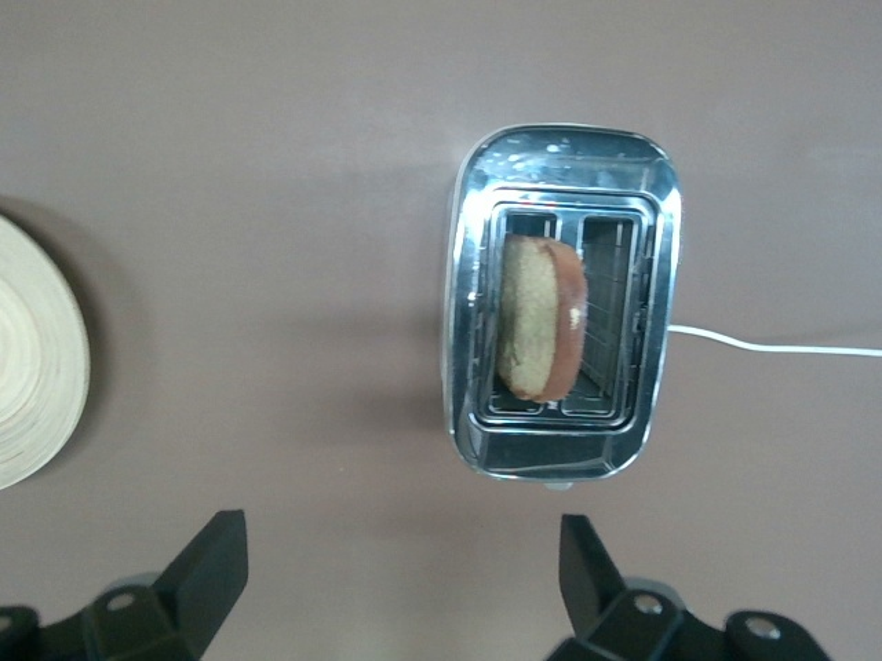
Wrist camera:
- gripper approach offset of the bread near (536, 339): 18 centimetres
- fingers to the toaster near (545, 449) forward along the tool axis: 22 centimetres
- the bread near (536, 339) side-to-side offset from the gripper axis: Right by 7 centimetres
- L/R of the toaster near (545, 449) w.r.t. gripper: Right
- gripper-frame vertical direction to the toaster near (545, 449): Down
